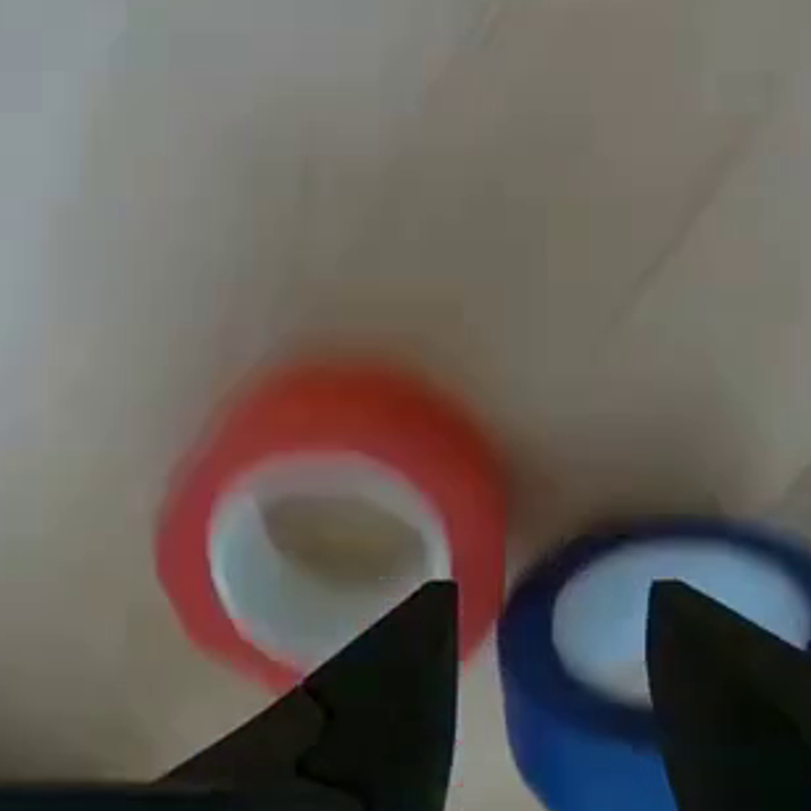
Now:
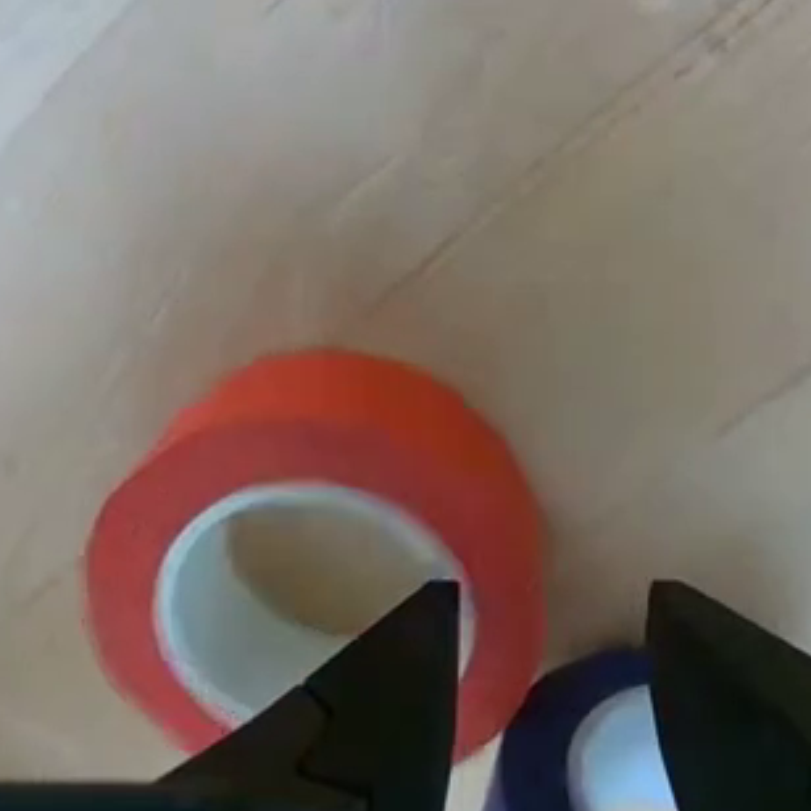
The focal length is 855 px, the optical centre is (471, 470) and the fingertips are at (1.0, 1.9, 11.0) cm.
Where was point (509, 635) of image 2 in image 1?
[486, 558]
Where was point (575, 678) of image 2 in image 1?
[549, 570]
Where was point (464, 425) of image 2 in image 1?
[426, 412]
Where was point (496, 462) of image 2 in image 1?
[457, 430]
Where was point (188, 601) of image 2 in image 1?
[237, 575]
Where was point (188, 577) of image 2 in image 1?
[234, 556]
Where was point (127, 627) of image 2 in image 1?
[189, 596]
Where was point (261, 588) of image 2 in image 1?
[293, 553]
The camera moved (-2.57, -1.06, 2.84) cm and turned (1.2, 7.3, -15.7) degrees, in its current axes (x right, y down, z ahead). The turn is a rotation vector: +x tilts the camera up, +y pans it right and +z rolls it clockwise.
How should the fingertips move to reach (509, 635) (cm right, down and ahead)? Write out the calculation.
Same point in image 1: (486, 558)
Lens distortion: small
Without the rotation = (486, 558) rotated by (-1.2, -7.3, 15.7) degrees = (351, 563)
Parallax in x = 351 - 509 = -158 px
Pixels from centre = 351 - 471 = -120 px
Depth = (focal length * move right - pixels from centre * move ahead) / parallax = (855 * (-2.57) - (-120) * 2.84) / (-158) = (-2197.35 - (-340.8)) / (-158) = -1856.55 / (-158) = 11.8 cm
Right of the camera = (x - centre x) * depth / focal length = (509 - 471) * 11.8 / 855 = 0.5 cm
Down from the camera = (y - centre y) * depth / focal length = (635 - 470) * 11.8 / 855 = 2.3 cm
Offset = (right, down, depth) - fingertips = (0.5, 2.3, 11.8) - (1.0, 1.9, 11.0) = (-0.5, 0.4, 0.8) cm
Would the fingertips close on that exact spot? maybe
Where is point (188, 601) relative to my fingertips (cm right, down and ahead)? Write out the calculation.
Same point in image 1: (237, 575)
Lens distortion: small
Without the rotation = (237, 575) rotated by (-1.2, -7.3, 15.7) degrees = (92, 512)
Parallax in x = 92 - 188 = -96 px
Pixels from centre = 92 - 471 = -379 px
Depth = (focal length * move right - pixels from centre * move ahead) / parallax = (855 * (-2.57) - (-379) * 2.84) / (-96) = (-2197.35 - (-1076.36)) / (-96) = -1120.99 / (-96) = 11.7 cm
Right of the camera = (x - centre x) * depth / focal length = (188 - 471) * 11.7 / 855 = -3.9 cm
Down from the camera = (y - centre y) * depth / focal length = (601 - 470) * 11.7 / 855 = 1.8 cm
Offset = (right, down, depth) - fingertips = (-3.9, 1.8, 11.7) - (1.0, 1.9, 11.0) = (-4.9, -0.1, 0.7) cm
Would the fingertips close on that exact spot? maybe
